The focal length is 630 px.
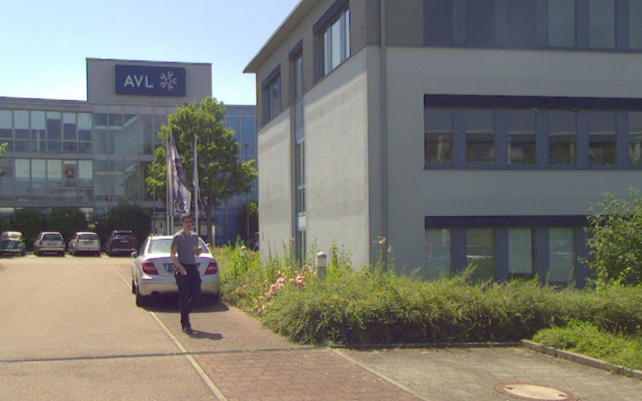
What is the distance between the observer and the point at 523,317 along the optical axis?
9.75 metres

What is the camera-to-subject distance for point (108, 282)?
18048 millimetres

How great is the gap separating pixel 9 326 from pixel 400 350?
6.07 metres

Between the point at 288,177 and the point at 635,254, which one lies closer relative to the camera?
the point at 635,254

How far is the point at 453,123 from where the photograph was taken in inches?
733

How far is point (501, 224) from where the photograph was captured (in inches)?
741

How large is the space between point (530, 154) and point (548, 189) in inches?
41.3

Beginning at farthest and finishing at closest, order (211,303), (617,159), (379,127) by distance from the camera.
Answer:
(617,159) > (379,127) > (211,303)

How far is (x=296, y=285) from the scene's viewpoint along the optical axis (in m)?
9.72

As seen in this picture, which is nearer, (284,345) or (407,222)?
(284,345)

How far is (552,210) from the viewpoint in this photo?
62.7 ft

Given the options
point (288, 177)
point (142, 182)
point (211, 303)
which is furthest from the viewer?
point (142, 182)

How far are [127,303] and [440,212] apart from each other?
9090 millimetres

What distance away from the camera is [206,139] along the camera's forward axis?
44549 millimetres

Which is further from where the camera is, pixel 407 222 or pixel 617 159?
pixel 617 159

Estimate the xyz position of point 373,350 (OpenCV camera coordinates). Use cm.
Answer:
(65, 182, 814)

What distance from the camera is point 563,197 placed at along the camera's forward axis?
1922cm

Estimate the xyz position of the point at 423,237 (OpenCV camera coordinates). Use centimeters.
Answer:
(267, 98, 1789)

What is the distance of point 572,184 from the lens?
19.3 metres

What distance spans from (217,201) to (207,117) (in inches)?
215

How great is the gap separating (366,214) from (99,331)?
999cm

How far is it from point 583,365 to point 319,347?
3047 mm

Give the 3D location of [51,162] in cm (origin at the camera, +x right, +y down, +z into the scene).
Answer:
(-2054, -289, 4609)
